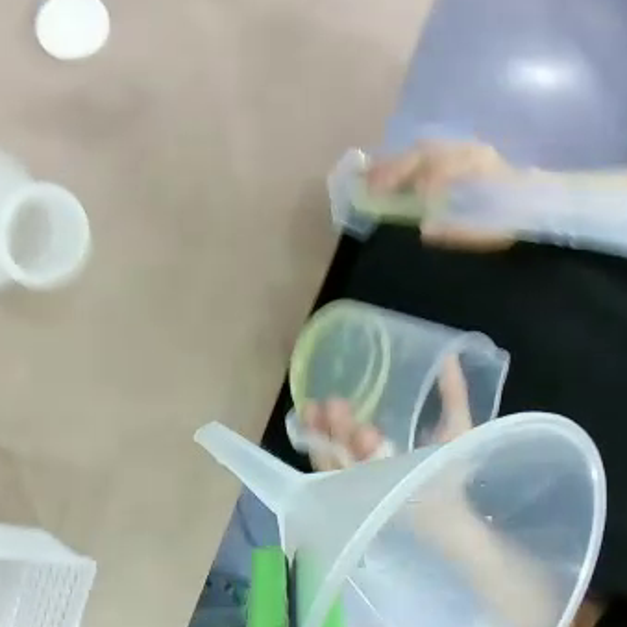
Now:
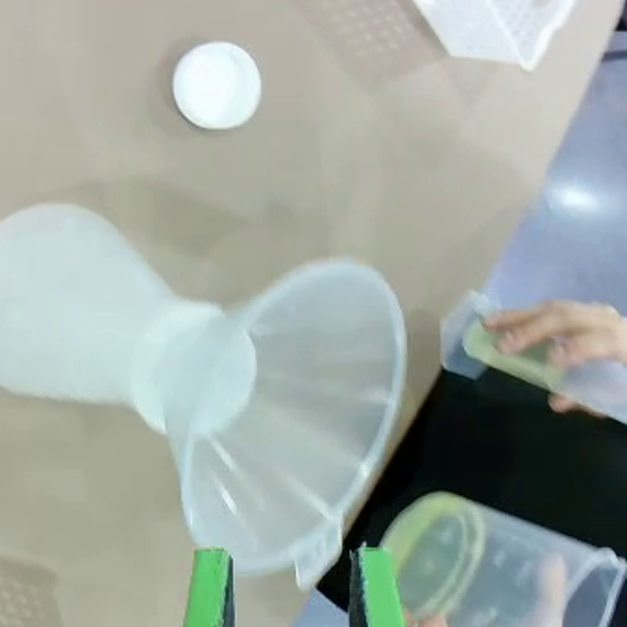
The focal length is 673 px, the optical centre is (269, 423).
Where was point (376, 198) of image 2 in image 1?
[241, 88]
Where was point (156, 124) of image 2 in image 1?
[27, 65]
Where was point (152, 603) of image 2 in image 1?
[103, 466]
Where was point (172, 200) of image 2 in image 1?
[53, 122]
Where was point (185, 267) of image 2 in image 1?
[74, 173]
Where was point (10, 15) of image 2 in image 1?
out of view
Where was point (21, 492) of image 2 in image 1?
out of view
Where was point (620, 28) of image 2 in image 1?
out of view
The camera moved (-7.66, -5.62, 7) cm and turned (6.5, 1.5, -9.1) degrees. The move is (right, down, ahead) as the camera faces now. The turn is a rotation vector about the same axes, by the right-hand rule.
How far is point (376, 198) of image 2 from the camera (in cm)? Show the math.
Match in image 1: (241, 88)
Lens distortion: too large to triangulate
Depth: about 47.8 cm
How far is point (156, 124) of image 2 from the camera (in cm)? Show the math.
Match in image 1: (27, 65)
Lens distortion: too large to triangulate
Depth: about 35.9 cm
